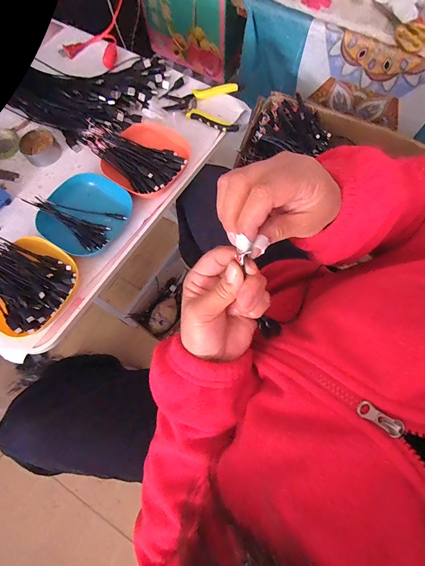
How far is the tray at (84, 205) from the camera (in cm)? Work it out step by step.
Edge pixels: (109, 180), (60, 248)
Real span ≈ 14.0 cm
Apparent span = √((109 − 60)² + (248 − 180)²) = 84 px
Focal length ≈ 270 px
Depth = focal length × real span / apparent span = 270 × 14.0 / 84 = 45.0 cm
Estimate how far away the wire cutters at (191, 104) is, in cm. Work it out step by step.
Edge pixels: (166, 94), (233, 93)
Real span ≈ 12.8 cm
Apparent span = √((233 − 166)² + (94 − 93)²) = 67 px
Depth = focal length × real span / apparent span = 270 × 12.8 / 67 = 51.6 cm
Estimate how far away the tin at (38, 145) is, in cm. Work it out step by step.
Edge pixels: (28, 131), (52, 164)
Real span ≈ 7.7 cm
Apparent span = √((52 − 28)² + (164 − 131)²) = 41 px
Depth = focal length × real span / apparent span = 270 × 7.7 / 41 = 50.7 cm
